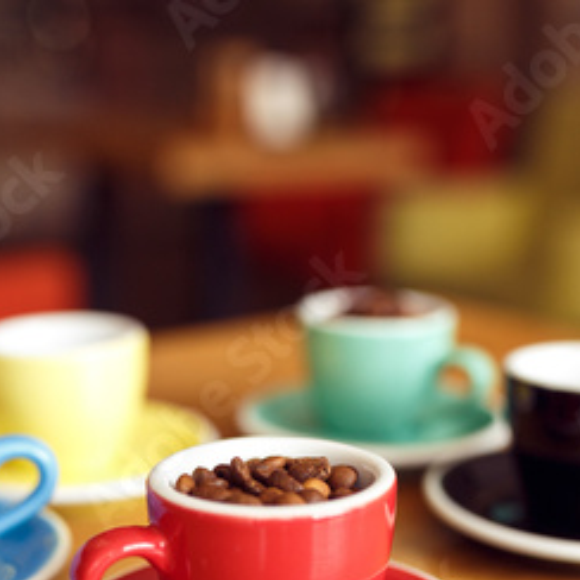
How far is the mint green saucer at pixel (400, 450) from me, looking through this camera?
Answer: The camera is 634 mm from the mint green saucer at pixel (400, 450).
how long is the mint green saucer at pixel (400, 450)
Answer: It's about 113 mm long.
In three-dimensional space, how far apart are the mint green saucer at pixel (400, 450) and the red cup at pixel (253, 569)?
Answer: It's about 196 mm.
